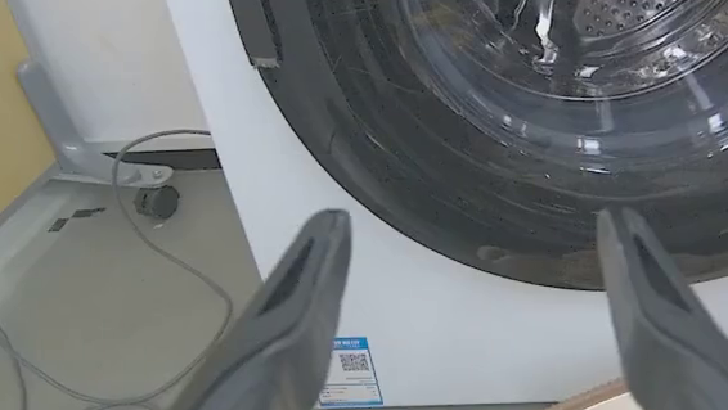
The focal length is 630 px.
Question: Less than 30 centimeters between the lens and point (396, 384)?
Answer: No.

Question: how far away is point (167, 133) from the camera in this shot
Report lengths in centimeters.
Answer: The depth is 117.0 centimeters.

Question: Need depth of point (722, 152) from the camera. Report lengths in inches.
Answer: It's roughly 16.2 inches from the lens.

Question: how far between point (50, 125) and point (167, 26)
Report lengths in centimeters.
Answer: Close to 26.4 centimeters.

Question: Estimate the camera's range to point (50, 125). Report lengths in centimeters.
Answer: Around 112.5 centimeters.

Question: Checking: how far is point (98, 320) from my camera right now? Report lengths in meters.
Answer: Around 0.937 meters.

